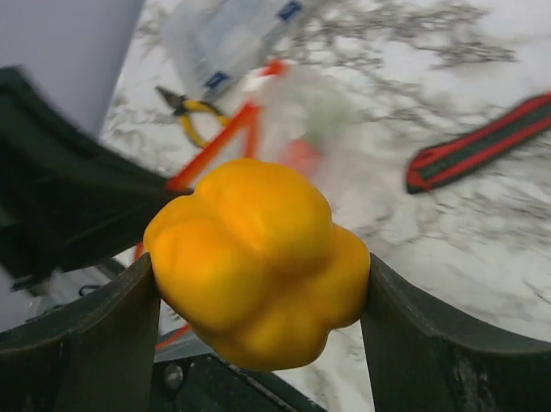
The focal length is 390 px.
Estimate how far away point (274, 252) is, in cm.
11.4
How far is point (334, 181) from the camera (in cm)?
41.8
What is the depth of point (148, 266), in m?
0.12
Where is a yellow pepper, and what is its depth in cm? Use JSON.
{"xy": [255, 264], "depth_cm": 11.3}
